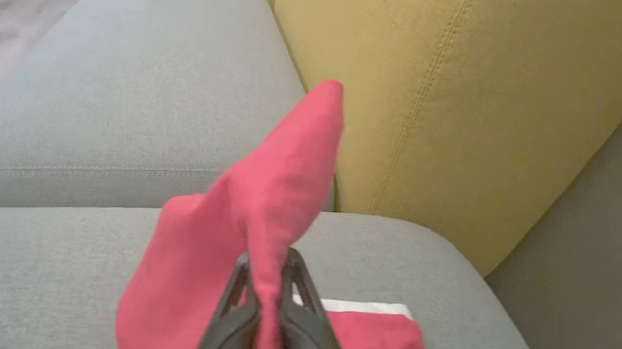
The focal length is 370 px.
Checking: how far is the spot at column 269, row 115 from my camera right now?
60.2cm
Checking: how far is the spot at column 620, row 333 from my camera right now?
53.2cm
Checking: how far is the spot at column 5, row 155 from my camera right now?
43.1cm
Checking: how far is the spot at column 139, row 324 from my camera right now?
17.3cm
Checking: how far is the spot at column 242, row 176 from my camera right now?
10.1cm
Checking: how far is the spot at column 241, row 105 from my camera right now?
59.9cm
